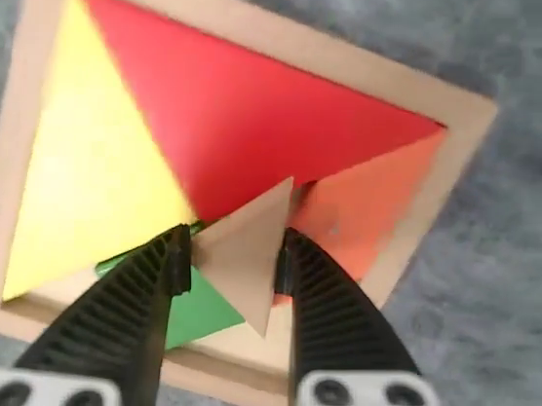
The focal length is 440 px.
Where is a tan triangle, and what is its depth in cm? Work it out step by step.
Pixel: (235, 250)
Edges: (193, 241), (276, 256)
Size in the image = sqrt((276 - 193)**2 + (256 - 241)**2) = 84 px
Actual size ~ 2.4 cm
Depth = focal length * actual size / size in the image = 440 * 2.4 / 84 = 12.6 cm
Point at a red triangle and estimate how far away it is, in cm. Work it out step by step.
Pixel: (240, 121)
Edges: (199, 216), (262, 56)
Size in the image = sqrt((262 - 199)**2 + (216 - 56)**2) = 172 px
Actual size ~ 4.8 cm
Depth = focal length * actual size / size in the image = 440 * 4.8 / 172 = 12.3 cm
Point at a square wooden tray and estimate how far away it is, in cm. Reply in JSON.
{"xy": [242, 381], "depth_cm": 15.0}
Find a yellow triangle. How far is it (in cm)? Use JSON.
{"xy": [103, 192], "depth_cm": 12.5}
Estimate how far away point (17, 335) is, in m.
0.14
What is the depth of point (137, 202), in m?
0.13
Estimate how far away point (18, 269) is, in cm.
13.6
